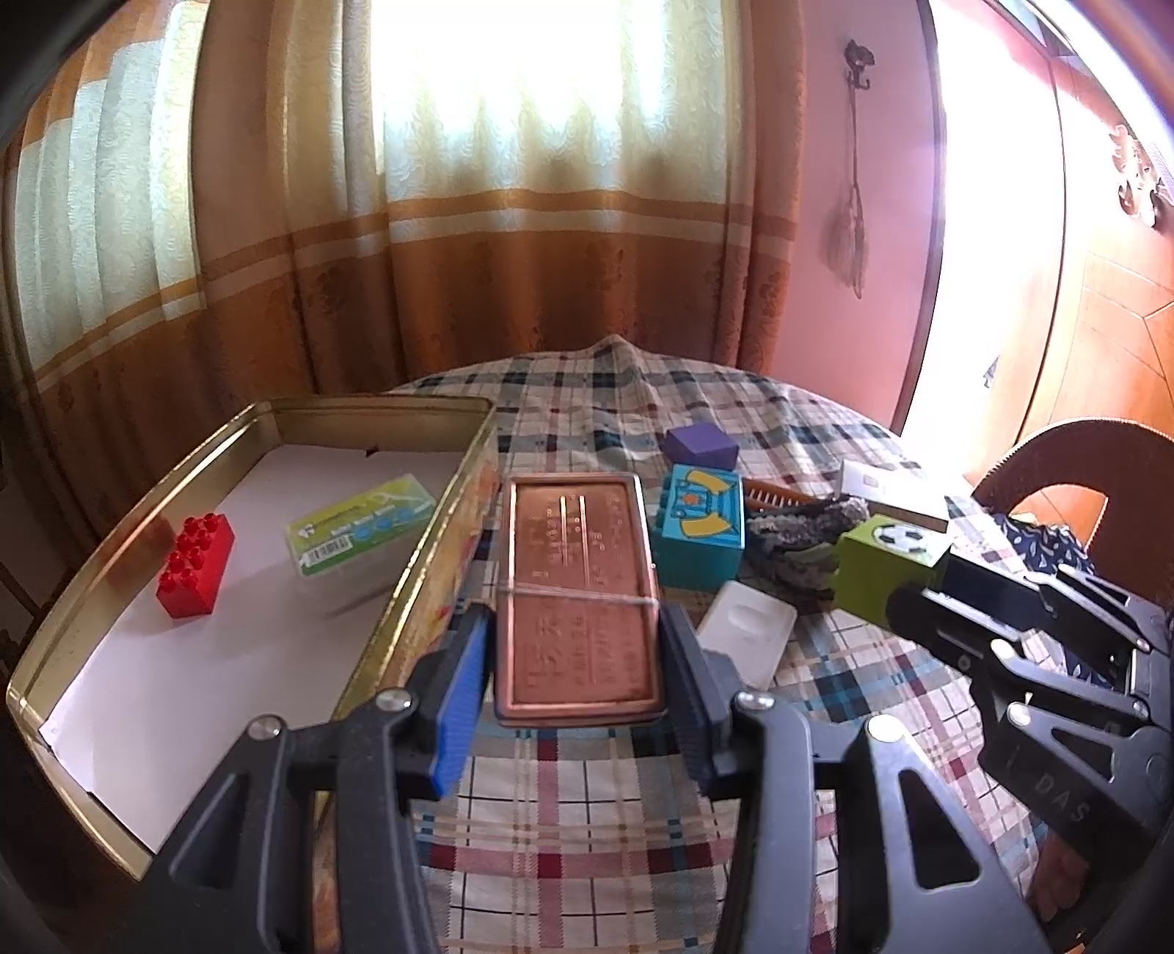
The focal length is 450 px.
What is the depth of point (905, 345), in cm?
80.3
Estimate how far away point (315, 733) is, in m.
0.070
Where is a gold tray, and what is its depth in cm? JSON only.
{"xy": [397, 422], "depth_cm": 27.9}
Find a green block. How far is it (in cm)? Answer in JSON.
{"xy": [886, 555], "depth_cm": 12.7}
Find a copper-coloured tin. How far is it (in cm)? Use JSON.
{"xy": [577, 654], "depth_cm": 10.5}
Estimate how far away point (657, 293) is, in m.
0.654
